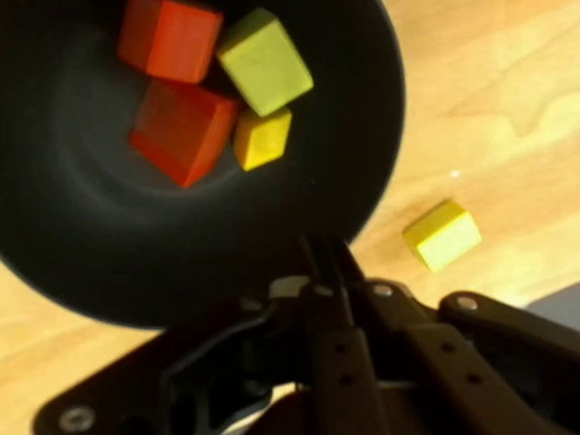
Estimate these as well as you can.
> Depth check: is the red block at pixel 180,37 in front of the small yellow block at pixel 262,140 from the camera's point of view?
yes
